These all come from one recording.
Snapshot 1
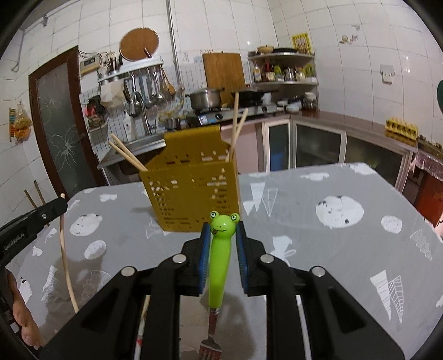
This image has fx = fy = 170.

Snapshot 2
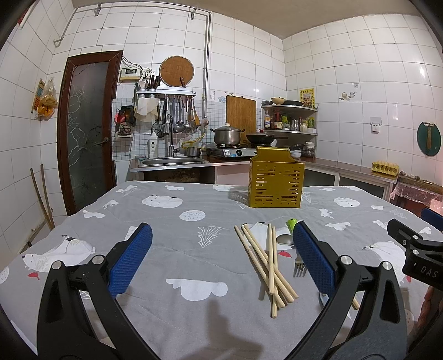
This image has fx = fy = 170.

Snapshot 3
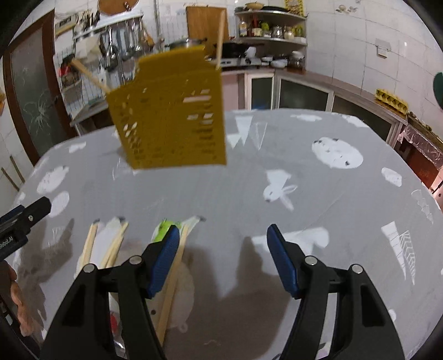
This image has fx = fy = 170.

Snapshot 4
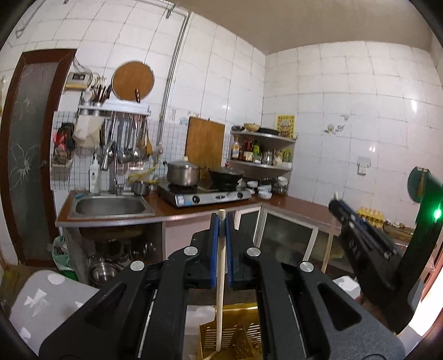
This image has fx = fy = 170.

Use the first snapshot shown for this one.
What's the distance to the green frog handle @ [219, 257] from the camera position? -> 0.107 meters.
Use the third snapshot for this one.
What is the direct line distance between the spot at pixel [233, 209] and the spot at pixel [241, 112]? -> 0.259 meters.
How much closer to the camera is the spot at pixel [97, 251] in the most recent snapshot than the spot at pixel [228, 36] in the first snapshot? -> 0.266 meters.
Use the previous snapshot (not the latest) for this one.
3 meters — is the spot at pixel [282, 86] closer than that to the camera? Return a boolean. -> True
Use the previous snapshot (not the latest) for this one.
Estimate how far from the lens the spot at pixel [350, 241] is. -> 0.135 meters.
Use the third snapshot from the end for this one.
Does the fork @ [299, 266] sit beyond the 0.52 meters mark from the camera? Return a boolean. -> False
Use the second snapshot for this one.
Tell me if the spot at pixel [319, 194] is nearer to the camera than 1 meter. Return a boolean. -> True
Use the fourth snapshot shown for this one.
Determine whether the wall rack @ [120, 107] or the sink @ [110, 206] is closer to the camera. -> The sink.
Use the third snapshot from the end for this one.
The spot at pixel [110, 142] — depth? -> 1.351 meters.
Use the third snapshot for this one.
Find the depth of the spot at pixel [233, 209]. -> 0.182 meters.
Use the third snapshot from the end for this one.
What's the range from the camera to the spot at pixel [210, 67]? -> 1.658 meters.
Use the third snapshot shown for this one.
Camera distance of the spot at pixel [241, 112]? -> 0.360 meters.
